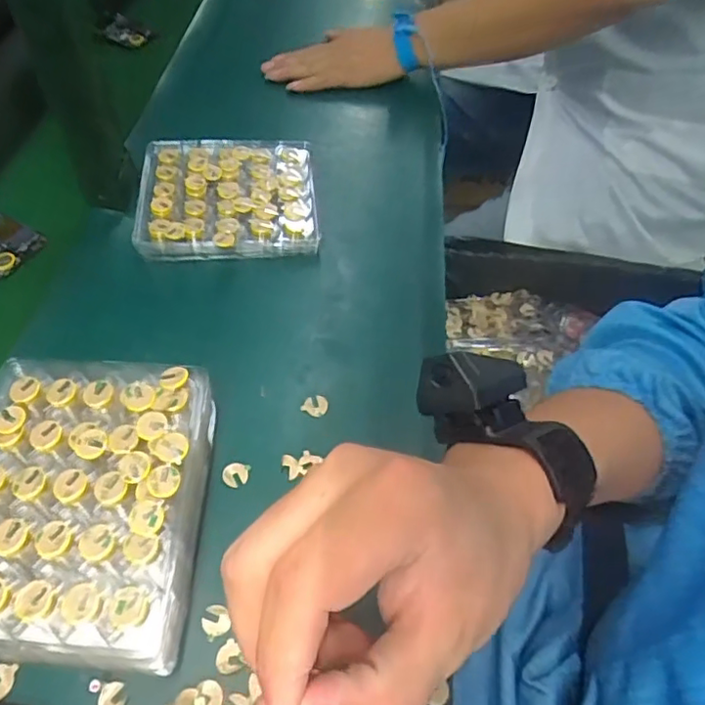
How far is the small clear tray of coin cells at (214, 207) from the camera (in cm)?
57.7
